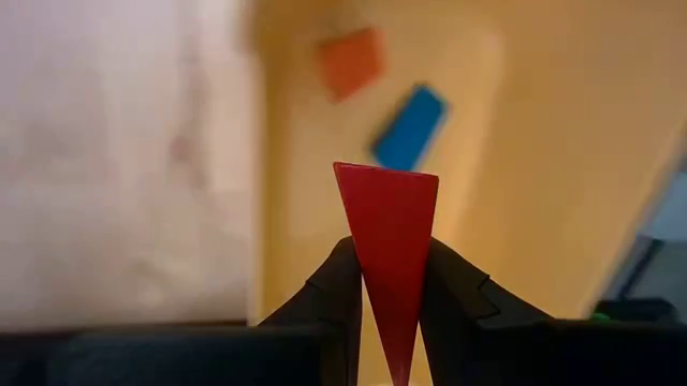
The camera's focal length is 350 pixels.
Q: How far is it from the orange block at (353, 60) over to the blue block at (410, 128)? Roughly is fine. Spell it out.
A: Six centimetres
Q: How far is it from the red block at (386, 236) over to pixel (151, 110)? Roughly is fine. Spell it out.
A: Twenty centimetres
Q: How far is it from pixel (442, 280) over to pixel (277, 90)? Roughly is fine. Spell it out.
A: Nineteen centimetres
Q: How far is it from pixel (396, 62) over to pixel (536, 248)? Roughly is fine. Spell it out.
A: Fifteen centimetres
